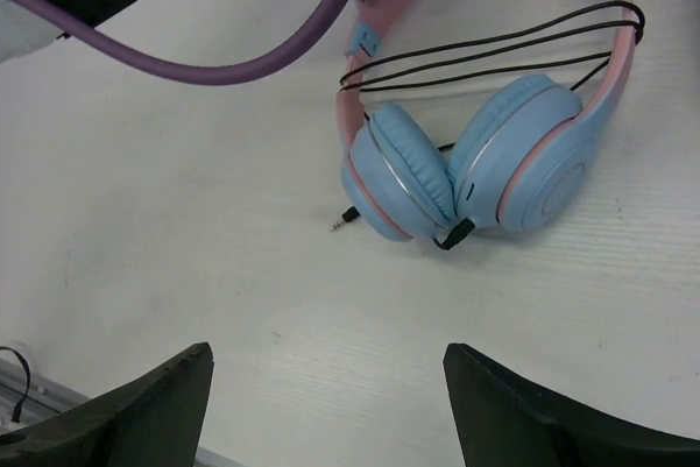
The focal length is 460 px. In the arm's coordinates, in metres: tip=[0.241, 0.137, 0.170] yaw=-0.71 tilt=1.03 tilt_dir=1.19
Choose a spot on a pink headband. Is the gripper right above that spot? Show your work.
Pink headband: at (613, 80)
Going straight down, the gripper lands at: (460, 341)
Offset right in the picture: about 0.097 m
Offset up in the picture: about 0.140 m
Picture right, in the arm's axes = (cos(yaw), sin(yaw)) = (cos(-0.71), sin(-0.71)) = (0.758, -0.652)
Picture up, in the arm's axes = (-sin(yaw), cos(yaw)) = (0.652, 0.758)
Move = offset right * picture right + offset up * picture up = 0.097 * (0.758, -0.652) + 0.140 * (0.652, 0.758) = (0.165, 0.043) m
New position = tip + move = (0.241, 0.137) + (0.165, 0.043) = (0.406, 0.180) m
Length of the move = sqrt(0.165^2 + 0.043^2) = 0.171 m
Lined up (within 0.02 m)? 0.171 >= 0.02, so no
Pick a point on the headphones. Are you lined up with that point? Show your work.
Headphones: at (522, 157)
Going straight down, the gripper lands at: (460, 341)
Offset right in the picture: about 0.052 m
Offset up in the picture: about 0.092 m
Picture right, in the arm's axes = (cos(yaw), sin(yaw)) = (cos(-0.71), sin(-0.71)) = (0.758, -0.652)
Picture up, in the arm's axes = (-sin(yaw), cos(yaw)) = (0.652, 0.758)
Move = offset right * picture right + offset up * picture up = 0.052 * (0.758, -0.652) + 0.092 * (0.652, 0.758) = (0.099, 0.036) m
New position = tip + move = (0.241, 0.137) + (0.099, 0.036) = (0.340, 0.173) m
Length of the move = sqrt(0.099^2 + 0.036^2) = 0.105 m
Lined up (within 0.02 m)? 0.105 >= 0.02, so no
